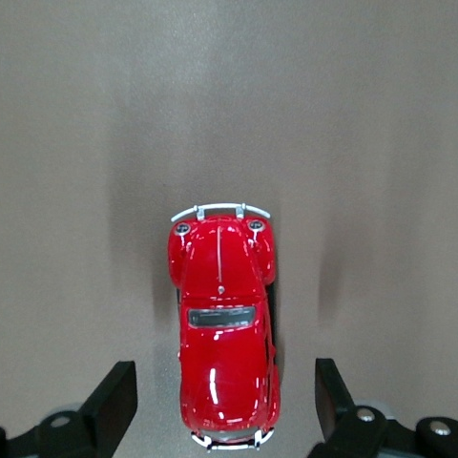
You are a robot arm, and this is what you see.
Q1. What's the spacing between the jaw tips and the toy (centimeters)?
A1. 3.2

